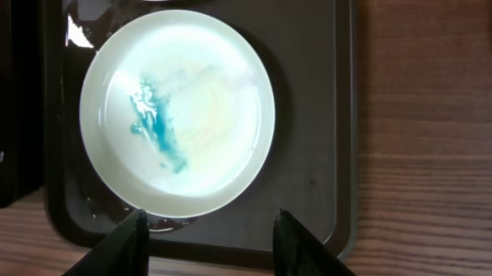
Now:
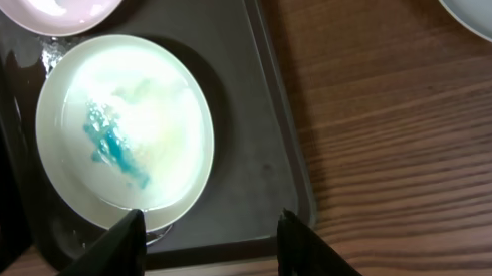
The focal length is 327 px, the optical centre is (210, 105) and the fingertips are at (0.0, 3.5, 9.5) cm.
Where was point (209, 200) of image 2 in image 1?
[244, 201]
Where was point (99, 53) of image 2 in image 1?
[171, 26]
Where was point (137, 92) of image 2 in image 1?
[198, 75]
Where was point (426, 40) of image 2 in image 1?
out of view
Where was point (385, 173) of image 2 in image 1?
[431, 218]
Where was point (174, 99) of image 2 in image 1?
[236, 92]
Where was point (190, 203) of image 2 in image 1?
[225, 200]
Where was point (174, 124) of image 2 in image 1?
[228, 117]
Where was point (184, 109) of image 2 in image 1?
[243, 104]
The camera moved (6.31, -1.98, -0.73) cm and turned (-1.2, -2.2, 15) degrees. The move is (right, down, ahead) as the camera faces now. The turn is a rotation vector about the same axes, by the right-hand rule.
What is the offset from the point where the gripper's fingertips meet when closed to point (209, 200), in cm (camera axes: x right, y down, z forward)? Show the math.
Same point in image 1: (244, 201)
Lens distortion: small
Corrected for the turn = (244, 201) rotated by (1.2, 2.2, -15) degrees = (279, 181)
Parallax in x = 279 − 209 = 70 px
Pixels from centre = 279 − 210 = 69 px
Depth = (focal length × move right − pixels from centre × move ahead) / parallax = (327 × 6.31 − 69 × (-0.73)) / 70 = (2063.37 − (-50.37)) / 70 = 2113.74 / 70 = 30.2 cm
Right of the camera = (x − centre x) × depth / focal length = (209 − 210) × 30.2 / 327 = -0.1 cm
Down from the camera = (y − centre y) × depth / focal length = (200 − 105) × 30.2 / 327 = 8.8 cm
From the fingertips = (right, down, depth) − fingertips = (-0.1, 8.8, 30.2) − (0.0, 3.5, 9.5) = (-0.1, 5.3, 20.7) cm
Is that point where the fingertips would close? no
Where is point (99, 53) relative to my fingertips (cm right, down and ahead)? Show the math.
Same point in image 1: (171, 26)
Lens distortion: small
Corrected for the turn = (171, 26) rotated by (1.2, 2.2, -15) degrees = (163, 30)
Parallax in x = 163 − 99 = 64 px
Pixels from centre = 163 − 210 = -47 px
Depth = (focal length × move right − pixels from centre × move ahead) / parallax = (327 × 6.31 − (-47) × (-0.73)) / 64 = (2063.37 − 34.31) / 64 = 2029.06 / 64 = 31.7 cm
Right of the camera = (x − centre x) × depth / focal length = (99 − 210) × 31.7 / 327 = -10.8 cm
Down from the camera = (y − centre y) × depth / focal length = (53 − 105) × 31.7 / 327 = -5.0 cm
From the fingertips = (right, down, depth) − fingertips = (-10.8, -5.0, 31.7) − (0.0, 3.5, 9.5) = (-10.8, -8.5, 22.2) cm
Is that point where the fingertips would close? no
